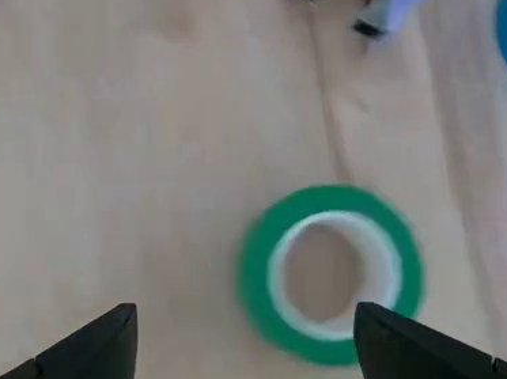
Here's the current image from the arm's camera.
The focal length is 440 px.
- What is the forward (approach-axis) distance from the jaw tips to the roll located at (328, 273) (m)?
- 0.06 m
- Do I correct left or right to get aligned with the roll located at (328, 273)?
- right
